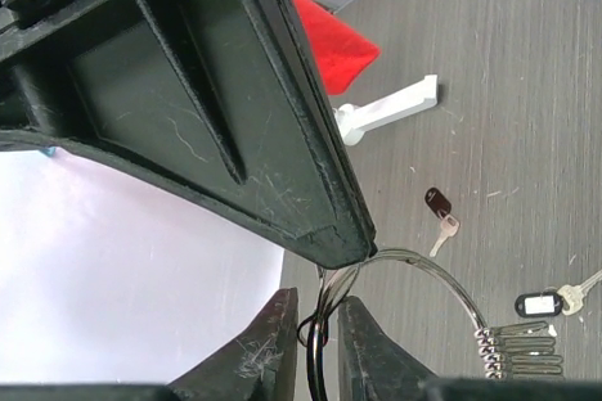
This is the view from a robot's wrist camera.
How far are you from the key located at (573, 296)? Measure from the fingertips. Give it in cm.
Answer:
approximately 35.3 centimeters
